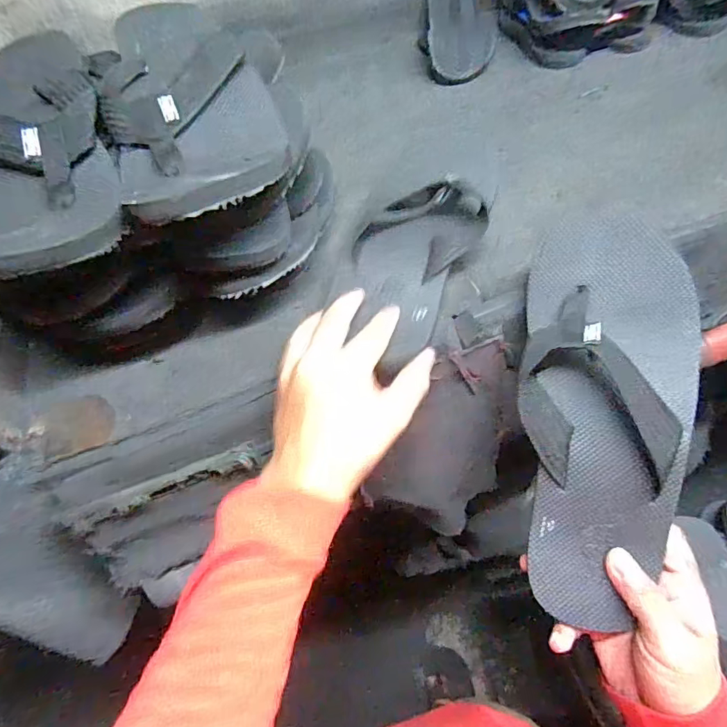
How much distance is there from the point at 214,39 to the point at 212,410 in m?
0.274

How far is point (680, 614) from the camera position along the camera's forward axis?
0.298 meters

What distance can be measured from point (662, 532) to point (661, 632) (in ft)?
0.200

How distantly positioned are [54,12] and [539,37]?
58.5 centimetres

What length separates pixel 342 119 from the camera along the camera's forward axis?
591 mm

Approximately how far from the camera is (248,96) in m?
0.349

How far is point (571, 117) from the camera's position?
56.2 centimetres

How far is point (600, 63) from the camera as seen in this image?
62.5cm

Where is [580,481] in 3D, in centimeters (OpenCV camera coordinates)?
(14.8, 8.1, 32.6)

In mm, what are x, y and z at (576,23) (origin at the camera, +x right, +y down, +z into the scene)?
(255, -406, 585)

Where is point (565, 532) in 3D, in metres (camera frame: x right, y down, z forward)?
(0.138, 0.116, 0.327)

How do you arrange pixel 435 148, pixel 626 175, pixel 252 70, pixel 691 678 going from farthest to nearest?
pixel 435 148, pixel 626 175, pixel 252 70, pixel 691 678

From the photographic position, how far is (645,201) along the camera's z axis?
456 mm

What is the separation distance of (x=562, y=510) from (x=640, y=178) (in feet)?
1.160

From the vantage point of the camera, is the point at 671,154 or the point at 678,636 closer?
the point at 678,636

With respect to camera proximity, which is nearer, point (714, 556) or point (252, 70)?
point (252, 70)

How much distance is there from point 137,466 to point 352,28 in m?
0.651

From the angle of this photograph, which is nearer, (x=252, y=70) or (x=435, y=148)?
(x=252, y=70)

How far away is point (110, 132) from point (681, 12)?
0.718 metres

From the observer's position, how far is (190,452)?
1.259 ft

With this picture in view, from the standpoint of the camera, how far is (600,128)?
544mm

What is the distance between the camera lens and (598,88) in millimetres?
592

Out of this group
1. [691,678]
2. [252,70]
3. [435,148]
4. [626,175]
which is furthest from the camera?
[435,148]
